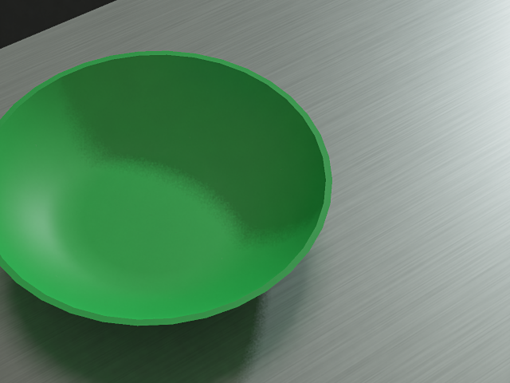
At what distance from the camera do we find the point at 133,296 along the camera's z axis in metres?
0.484

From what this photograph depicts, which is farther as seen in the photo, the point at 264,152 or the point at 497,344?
the point at 264,152

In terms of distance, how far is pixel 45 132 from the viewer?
529 millimetres

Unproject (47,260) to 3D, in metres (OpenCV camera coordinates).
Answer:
(-0.094, 0.031, 0.489)

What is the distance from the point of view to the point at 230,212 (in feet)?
1.703

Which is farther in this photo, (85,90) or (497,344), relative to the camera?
(85,90)

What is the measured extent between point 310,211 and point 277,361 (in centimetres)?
7.0

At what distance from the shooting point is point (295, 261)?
46.6 centimetres

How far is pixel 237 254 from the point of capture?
503 millimetres

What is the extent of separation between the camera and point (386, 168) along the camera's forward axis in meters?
0.545

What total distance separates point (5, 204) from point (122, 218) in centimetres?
5.5

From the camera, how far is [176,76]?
0.548 meters

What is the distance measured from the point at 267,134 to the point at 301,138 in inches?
0.85

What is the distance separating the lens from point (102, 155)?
53.9 cm

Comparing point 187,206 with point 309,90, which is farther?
point 309,90

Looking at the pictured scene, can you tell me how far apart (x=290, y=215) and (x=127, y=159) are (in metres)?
0.092

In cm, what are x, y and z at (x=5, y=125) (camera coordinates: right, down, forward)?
(-11.9, -3.1, 51.3)
